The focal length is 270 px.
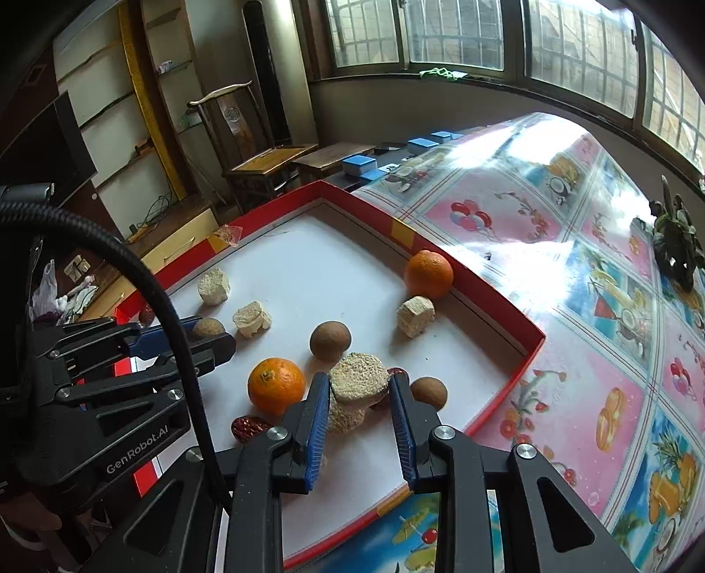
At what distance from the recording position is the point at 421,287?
0.177 m

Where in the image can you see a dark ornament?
[677, 243]

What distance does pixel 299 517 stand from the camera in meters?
0.117

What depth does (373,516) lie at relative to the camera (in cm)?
9.8

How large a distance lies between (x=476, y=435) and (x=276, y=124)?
1.874 meters

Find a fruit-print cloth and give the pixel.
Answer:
(595, 309)

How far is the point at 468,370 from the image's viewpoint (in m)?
0.161

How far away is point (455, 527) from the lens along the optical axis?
0.043 meters

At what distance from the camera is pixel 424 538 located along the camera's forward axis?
4.17 inches

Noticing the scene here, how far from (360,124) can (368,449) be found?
1.783m

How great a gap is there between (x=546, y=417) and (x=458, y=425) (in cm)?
6.4

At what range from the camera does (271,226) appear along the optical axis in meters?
0.266

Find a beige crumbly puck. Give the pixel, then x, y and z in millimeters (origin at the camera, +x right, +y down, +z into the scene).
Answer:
[359, 382], at (2, 30, 118)

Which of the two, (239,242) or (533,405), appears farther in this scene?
(239,242)

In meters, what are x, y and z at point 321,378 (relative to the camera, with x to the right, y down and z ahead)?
(-0.014, 0.027, 0.113)

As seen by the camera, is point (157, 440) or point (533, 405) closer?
point (157, 440)

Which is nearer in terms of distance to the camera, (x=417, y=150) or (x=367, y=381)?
(x=367, y=381)

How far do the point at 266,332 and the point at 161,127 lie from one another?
6.099ft

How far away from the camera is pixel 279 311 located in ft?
0.658

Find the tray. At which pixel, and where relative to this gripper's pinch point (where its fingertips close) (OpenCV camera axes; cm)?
(480, 304), offset (8.8, -4.3, 4.8)

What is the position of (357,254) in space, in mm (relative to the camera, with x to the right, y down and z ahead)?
(2, -51, 231)
